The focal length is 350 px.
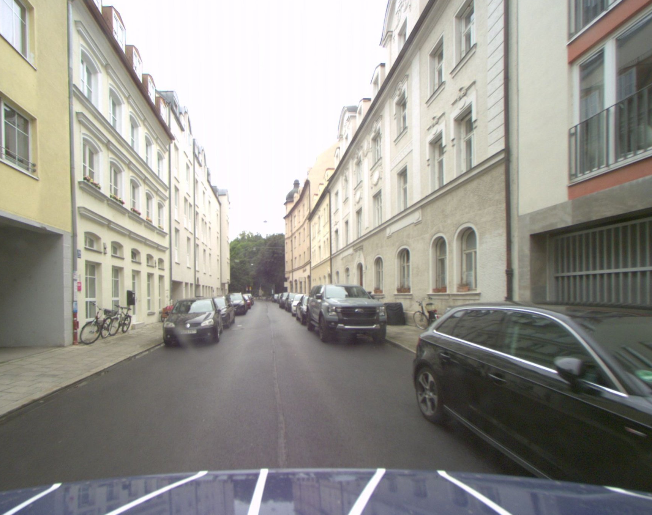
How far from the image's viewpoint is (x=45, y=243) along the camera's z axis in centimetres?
825

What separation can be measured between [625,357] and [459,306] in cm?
820

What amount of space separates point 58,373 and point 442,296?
1117cm

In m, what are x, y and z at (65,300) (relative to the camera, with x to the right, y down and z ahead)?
(-7.20, 1.13, 8.35)

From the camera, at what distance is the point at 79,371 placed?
21.4 feet

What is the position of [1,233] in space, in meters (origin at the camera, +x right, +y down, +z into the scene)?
(-8.71, -0.71, 8.01)

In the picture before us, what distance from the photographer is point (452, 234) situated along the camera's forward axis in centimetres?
1192

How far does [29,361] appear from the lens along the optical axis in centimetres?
686

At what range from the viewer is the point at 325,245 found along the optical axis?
3577 centimetres

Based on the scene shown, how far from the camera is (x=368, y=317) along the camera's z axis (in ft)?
34.1

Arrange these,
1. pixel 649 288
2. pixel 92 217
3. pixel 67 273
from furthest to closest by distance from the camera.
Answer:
1. pixel 92 217
2. pixel 67 273
3. pixel 649 288

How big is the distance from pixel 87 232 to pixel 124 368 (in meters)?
5.23

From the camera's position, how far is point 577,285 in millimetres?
8154

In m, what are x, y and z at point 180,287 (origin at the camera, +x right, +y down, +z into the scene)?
(-10.10, 1.99, 22.28)

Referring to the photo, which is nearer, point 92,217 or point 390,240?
point 92,217

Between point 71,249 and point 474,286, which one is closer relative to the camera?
point 71,249

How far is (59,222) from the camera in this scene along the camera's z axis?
8.35 meters

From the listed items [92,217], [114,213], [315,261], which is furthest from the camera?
[315,261]

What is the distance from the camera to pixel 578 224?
758 cm

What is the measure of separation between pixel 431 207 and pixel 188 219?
1784 cm

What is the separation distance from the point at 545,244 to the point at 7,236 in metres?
13.3

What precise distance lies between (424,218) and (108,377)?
11.7 metres
